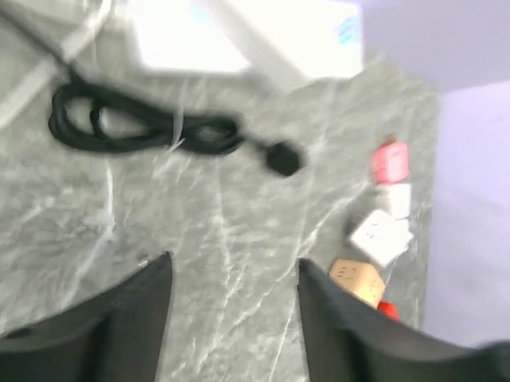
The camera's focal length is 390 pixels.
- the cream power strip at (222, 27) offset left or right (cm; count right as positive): -2.0
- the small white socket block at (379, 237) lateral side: right
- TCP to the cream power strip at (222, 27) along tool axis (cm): 23.9
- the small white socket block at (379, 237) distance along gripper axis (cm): 22.2
